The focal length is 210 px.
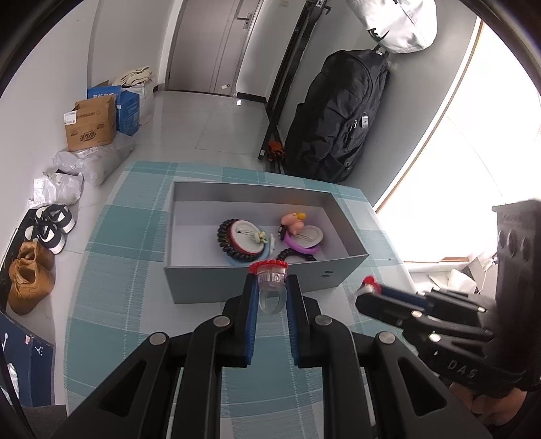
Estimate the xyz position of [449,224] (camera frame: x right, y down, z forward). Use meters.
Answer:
(0.708, -0.023, 0.594)

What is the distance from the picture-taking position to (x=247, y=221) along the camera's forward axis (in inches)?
9.65

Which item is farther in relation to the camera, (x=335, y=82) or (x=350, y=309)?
(x=335, y=82)

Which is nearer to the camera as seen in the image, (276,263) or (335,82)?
(276,263)

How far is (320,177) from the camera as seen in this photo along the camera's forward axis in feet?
1.862

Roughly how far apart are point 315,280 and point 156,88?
2.623 metres

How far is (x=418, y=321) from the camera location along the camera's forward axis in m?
0.096

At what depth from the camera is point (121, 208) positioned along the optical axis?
21.1 centimetres

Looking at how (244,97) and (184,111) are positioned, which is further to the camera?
(244,97)

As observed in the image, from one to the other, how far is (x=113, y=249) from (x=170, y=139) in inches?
47.23

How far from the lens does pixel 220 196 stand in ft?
0.689

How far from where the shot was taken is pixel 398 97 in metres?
0.372

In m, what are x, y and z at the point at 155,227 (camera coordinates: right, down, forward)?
(-0.131, -0.004, 0.213)

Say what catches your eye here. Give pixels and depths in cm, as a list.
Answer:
- grey open box [189, 277]: 13.7 cm
- teal checked tablecloth [112, 304]: 14.1 cm
- black backpack [338, 115]: 44.1 cm

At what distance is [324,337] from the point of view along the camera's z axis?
0.069 m

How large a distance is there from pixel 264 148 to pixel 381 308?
44.27 inches

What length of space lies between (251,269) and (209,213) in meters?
0.125

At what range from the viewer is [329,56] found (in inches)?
17.61
